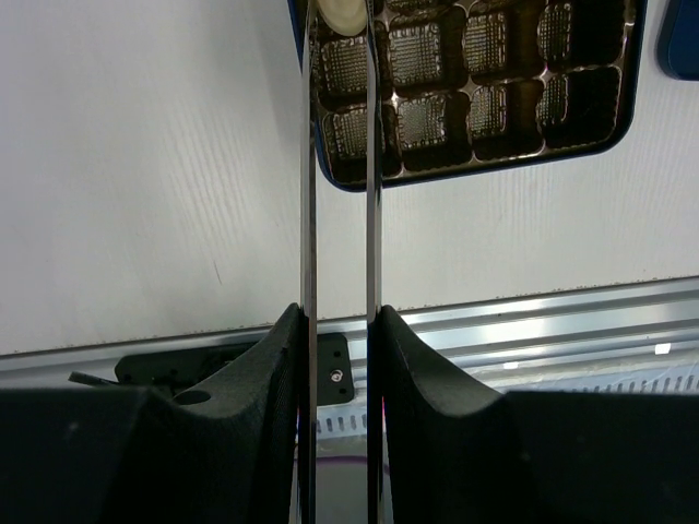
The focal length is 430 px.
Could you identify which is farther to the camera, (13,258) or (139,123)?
(13,258)

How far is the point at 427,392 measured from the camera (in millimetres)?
76

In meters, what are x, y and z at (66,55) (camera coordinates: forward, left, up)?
(0.270, 0.181, 0.133)

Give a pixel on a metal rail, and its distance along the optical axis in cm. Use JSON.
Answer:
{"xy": [568, 317], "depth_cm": 36.7}

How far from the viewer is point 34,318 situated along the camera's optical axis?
34.7cm

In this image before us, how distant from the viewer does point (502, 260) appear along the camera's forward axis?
342 millimetres

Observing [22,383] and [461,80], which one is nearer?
[461,80]

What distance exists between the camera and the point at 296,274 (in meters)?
0.34

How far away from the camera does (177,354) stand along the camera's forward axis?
1.201ft

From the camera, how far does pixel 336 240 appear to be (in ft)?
1.08

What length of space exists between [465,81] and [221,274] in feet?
0.73

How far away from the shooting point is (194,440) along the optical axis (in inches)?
1.46

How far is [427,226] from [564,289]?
13.3cm

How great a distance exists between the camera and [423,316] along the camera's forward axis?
0.36m

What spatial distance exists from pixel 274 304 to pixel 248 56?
183 mm

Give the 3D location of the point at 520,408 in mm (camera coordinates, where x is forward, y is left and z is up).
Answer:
(34, -14, -12)

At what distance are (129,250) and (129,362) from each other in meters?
0.10

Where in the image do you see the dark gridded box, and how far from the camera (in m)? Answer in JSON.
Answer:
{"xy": [492, 169], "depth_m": 0.255}

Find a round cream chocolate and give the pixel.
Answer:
(341, 16)

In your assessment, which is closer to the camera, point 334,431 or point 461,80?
point 461,80
